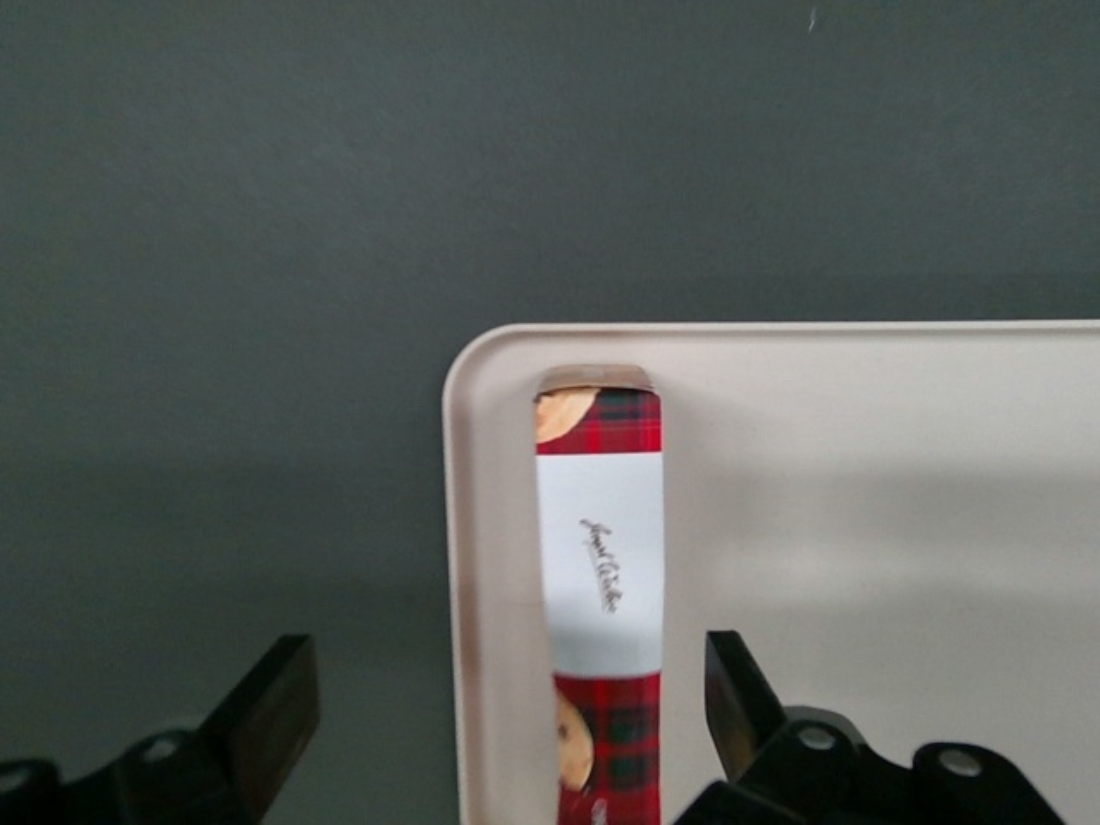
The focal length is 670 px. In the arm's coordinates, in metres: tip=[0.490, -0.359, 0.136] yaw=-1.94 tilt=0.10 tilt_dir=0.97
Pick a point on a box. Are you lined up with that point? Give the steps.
Box: at (598, 583)
Spot straight below the gripper: (554, 500)
Error right in the picture ~ 0.021 m
Error up in the picture ~ -0.002 m
Picture right, in the arm's axes = (cos(yaw), sin(yaw)) = (cos(-1.94), sin(-1.94)) = (-0.361, -0.933)
Picture up, in the arm's axes = (-sin(yaw), cos(yaw)) = (0.933, -0.361)
Move = error right * picture right + error up * picture up = 0.021 * (-0.361, -0.933) + (-0.002) * (0.933, -0.361) = (-0.009, -0.019) m
Target = tip + move = (0.490, -0.359) + (-0.009, -0.019) = (0.481, -0.378) m
Length of the move = sqrt((-0.009)**2 + (-0.019)**2) = 0.021 m
Lined up (within 0.02 m)? 0.021 >= 0.02, so no
